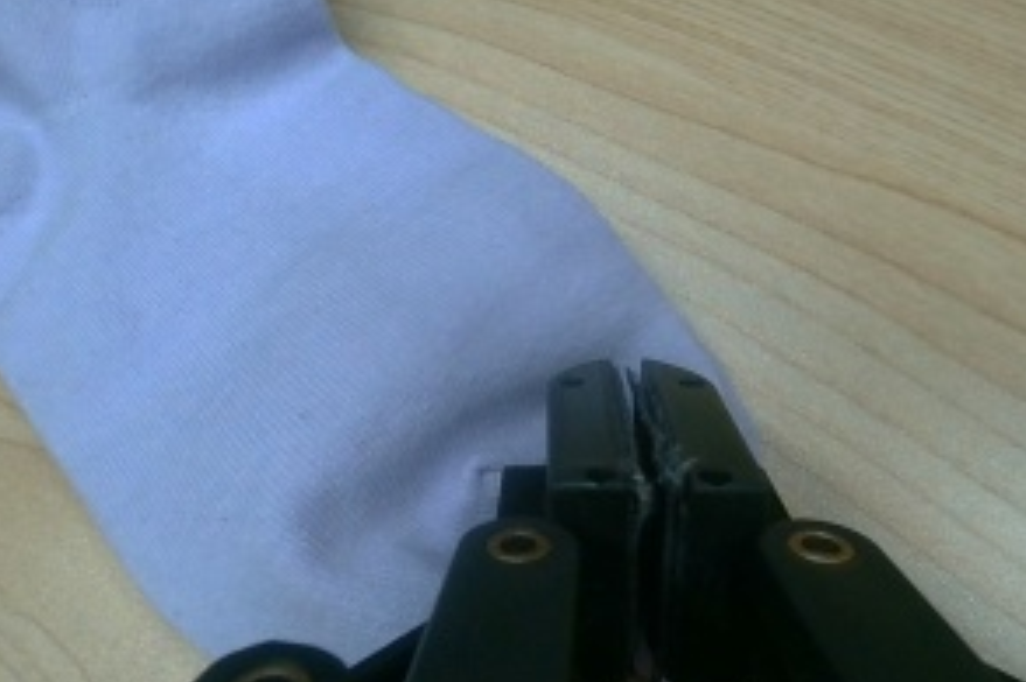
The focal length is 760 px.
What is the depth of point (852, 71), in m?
0.140
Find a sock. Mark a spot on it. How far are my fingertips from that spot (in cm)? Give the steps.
Where the fingertips would meet: pixel (608, 438), depth ~ 11.2 cm
Sock: pixel (278, 285), depth ~ 10.6 cm
Ahead = object depth - fingertip depth = 10.6 - 11.2 = -0.6 cm
Right of the fingertips ~ -4.6 cm
Down from the fingertips ~ -2.2 cm
Straight-line distance = sqrt(ahead**2 + right**2 + down**2) = sqrt((-0.6)**2 + (-4.6)**2 + (-2.2)**2) = 5.1 cm
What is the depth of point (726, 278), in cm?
12.6
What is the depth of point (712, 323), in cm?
12.4
